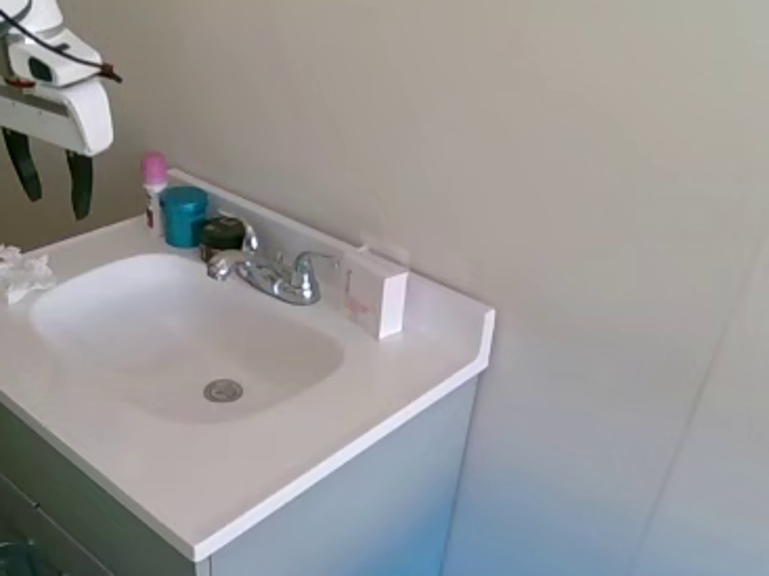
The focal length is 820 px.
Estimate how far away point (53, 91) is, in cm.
87.6
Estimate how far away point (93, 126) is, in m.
0.89
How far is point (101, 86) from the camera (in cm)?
89.4
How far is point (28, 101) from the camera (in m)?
0.93
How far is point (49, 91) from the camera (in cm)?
87.9
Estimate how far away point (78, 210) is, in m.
0.99
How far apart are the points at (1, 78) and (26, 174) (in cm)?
12.0
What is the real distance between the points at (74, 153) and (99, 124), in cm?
5.7
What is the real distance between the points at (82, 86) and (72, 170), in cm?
10.8
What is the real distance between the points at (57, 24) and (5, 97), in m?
0.12
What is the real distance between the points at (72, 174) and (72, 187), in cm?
1.7
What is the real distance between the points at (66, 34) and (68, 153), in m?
0.13
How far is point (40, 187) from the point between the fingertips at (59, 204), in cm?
4.1
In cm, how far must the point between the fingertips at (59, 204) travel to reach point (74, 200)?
5.2
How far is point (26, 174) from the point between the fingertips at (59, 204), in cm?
5.2
